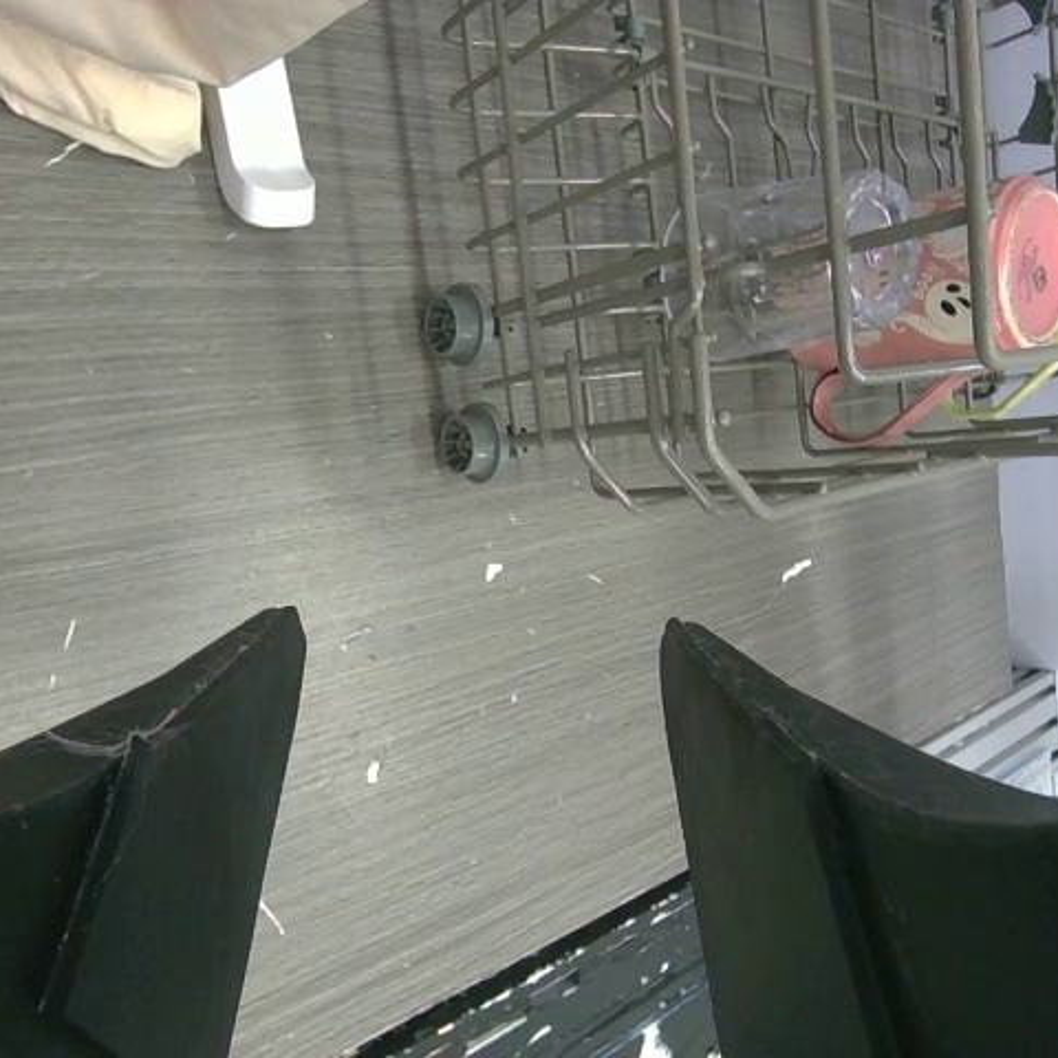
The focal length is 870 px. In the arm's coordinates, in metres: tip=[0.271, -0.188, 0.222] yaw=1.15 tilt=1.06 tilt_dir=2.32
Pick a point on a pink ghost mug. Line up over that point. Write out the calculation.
Pink ghost mug: at (1032, 232)
Where the gripper would land: (160, 598)
Error right in the picture: about 0.345 m
Error up in the picture: about 0.174 m
Picture right, in the arm's axes = (cos(yaw), sin(yaw)) = (cos(1.15), sin(1.15)) = (0.408, 0.913)
Picture up, in the arm's axes = (-sin(yaw), cos(yaw)) = (-0.913, 0.408)
Move = error right * picture right + error up * picture up = 0.345 * (0.408, 0.913) + 0.174 * (-0.913, 0.408) = (-0.018, 0.386) m
Goal = tip + move = (0.271, -0.188) + (-0.018, 0.386) = (0.253, 0.198) m
Distance to move = sqrt((-0.018)^2 + 0.386^2) = 0.386 m
Lined up already (within 0.02 m)? 0.386 >= 0.02, so no
